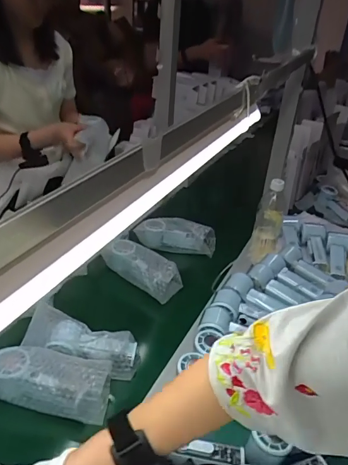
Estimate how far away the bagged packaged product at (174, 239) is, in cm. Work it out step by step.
Endpoints: (133, 230), (216, 239)
Physical span ≈ 21.1 cm
Span in the image = √((216 - 133)² + (239 - 230)²) = 83 px
Focal length ≈ 390 px
Depth = focal length · physical span / span in the image = 390 · 21.1 / 83 = 99.1 cm
